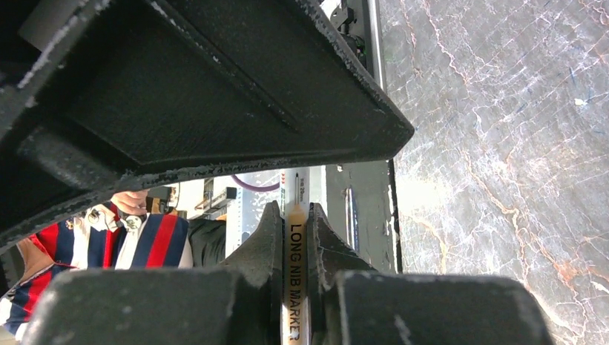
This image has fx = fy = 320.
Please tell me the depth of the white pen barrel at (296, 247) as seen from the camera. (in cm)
approx. 9.2 cm
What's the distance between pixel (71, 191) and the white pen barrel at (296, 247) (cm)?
approx. 5.7 cm
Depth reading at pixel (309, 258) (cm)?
approx. 8.7 cm
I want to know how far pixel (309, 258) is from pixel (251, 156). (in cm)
approx. 3.2 cm
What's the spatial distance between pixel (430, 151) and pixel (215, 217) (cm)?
approx. 82.7 cm
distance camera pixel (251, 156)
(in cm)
approx. 8.6 cm
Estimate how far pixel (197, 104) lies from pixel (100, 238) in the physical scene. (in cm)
approx. 100.1 cm
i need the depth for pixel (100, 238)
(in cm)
approx. 88.9 cm
